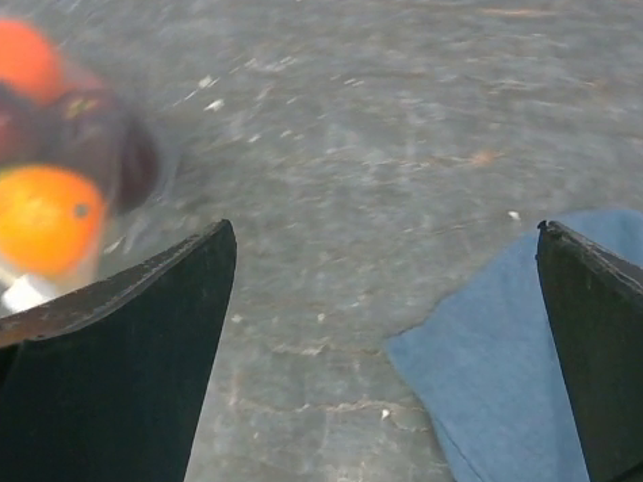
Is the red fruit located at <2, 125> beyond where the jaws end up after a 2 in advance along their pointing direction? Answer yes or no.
yes
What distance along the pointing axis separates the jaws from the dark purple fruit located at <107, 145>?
5.2 in
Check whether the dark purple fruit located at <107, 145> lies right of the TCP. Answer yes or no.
no
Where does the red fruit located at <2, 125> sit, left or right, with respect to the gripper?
left
